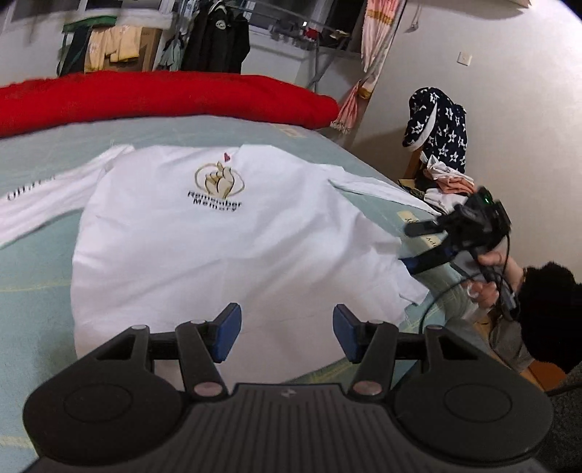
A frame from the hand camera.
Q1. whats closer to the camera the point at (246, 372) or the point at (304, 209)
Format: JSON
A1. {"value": "point at (246, 372)"}

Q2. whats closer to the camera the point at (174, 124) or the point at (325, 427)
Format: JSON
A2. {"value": "point at (325, 427)"}

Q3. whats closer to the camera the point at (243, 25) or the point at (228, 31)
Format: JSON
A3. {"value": "point at (228, 31)"}

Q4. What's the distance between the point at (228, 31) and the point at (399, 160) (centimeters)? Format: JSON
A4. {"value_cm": 140.2}

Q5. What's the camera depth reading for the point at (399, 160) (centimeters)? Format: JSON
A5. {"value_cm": 163.0}

